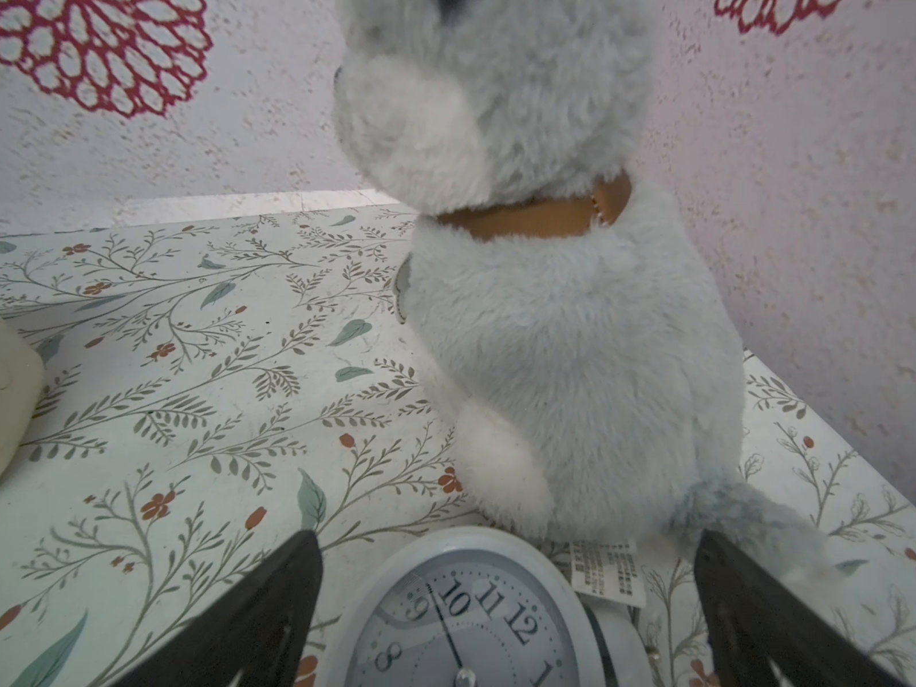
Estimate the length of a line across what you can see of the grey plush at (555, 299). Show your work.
Real size ≈ 10.4 cm
Edge pixels: (421, 343), (697, 254)
Size in pixels = √((697 − 421)² + (343 − 254)²) = 290 px
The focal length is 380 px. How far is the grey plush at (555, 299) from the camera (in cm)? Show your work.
Distance from the camera = focal length × real size / size in pixels = 380 × 10.4 / 290 = 13.6 cm
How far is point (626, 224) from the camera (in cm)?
12.8
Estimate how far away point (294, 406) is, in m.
0.23
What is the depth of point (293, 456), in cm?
20.5
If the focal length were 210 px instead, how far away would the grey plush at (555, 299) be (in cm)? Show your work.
Distance from the camera = focal length × real size / size in pixels = 210 × 10.4 / 290 = 7.5 cm
